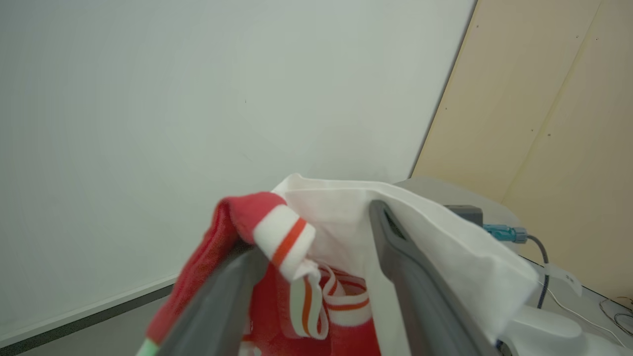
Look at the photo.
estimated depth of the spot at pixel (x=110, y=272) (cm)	57.9
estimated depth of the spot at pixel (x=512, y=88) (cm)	120.1
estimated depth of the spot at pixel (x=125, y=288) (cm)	62.2
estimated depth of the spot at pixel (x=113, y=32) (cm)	42.3
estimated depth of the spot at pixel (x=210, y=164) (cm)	66.6
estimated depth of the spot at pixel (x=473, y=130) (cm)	136.1
